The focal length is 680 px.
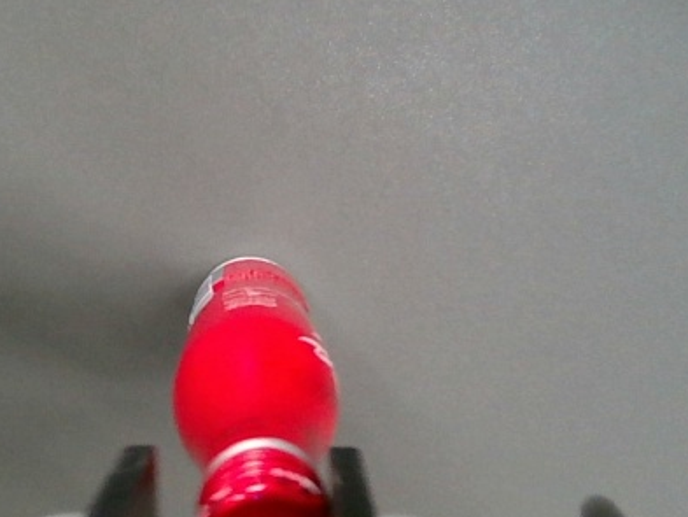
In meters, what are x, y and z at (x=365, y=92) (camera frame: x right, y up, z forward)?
(0.008, 0.071, 0.288)

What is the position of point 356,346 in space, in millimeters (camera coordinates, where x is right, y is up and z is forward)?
(5, -39, 308)

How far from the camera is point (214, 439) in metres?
0.154

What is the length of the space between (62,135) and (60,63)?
2.9cm

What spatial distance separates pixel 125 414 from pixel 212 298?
3.11 inches

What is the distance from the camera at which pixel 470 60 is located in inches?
11.60

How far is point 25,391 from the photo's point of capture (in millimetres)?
286

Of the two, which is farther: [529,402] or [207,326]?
[529,402]

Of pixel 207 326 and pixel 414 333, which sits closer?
pixel 207 326

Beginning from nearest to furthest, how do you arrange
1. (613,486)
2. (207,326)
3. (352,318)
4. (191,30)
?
(207,326) → (191,30) → (352,318) → (613,486)

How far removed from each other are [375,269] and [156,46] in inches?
5.23

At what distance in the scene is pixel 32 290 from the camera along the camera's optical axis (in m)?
0.277

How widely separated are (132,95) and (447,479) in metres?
0.229

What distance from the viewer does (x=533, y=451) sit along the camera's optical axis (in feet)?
1.108

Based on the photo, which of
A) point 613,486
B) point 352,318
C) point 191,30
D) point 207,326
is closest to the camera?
point 207,326

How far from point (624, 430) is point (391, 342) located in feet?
0.418

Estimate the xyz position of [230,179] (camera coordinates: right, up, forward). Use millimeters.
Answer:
(-49, 34, 284)

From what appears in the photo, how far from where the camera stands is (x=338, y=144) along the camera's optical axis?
289mm

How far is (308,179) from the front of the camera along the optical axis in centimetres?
29.0

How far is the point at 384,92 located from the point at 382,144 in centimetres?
2.2

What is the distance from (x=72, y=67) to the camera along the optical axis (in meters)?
0.263

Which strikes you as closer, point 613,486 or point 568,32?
point 568,32

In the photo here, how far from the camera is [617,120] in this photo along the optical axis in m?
0.313
